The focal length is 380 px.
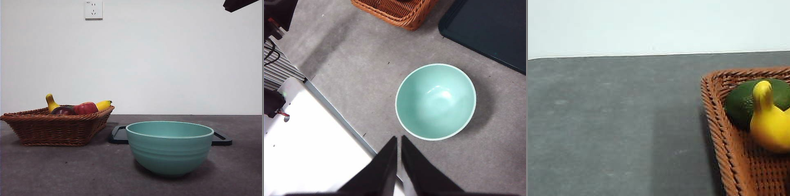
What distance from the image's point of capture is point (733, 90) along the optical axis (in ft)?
1.399

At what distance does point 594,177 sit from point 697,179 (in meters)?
0.101

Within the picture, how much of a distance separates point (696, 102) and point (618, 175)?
7.61 inches

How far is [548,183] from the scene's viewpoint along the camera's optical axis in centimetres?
37.0

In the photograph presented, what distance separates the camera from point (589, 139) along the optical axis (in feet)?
1.466

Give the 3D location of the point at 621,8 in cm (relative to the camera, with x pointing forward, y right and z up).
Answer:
(69.9, -6.5, 15.8)

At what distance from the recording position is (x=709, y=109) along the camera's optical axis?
0.363 m

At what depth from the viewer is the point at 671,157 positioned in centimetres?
40.1

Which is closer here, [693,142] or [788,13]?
[693,142]

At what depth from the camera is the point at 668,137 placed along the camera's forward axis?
0.442 meters

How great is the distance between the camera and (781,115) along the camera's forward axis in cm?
33.0

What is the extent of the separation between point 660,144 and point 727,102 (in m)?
0.089

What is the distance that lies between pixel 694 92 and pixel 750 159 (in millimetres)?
202

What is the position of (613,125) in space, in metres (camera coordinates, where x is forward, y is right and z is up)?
(0.476, -0.057, -0.035)

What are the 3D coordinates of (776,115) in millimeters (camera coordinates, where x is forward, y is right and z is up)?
(326, 103, -15)

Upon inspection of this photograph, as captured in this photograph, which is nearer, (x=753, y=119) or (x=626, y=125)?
(x=753, y=119)

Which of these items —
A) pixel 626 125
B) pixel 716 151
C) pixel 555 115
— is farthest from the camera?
pixel 555 115

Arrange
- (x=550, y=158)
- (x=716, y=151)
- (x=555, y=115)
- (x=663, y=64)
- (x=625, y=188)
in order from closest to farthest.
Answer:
1. (x=716, y=151)
2. (x=625, y=188)
3. (x=550, y=158)
4. (x=555, y=115)
5. (x=663, y=64)

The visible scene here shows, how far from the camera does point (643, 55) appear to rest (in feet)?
2.414

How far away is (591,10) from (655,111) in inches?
11.10

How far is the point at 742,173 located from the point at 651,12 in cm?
46.6

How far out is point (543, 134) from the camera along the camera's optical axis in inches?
18.23

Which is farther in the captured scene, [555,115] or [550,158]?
[555,115]
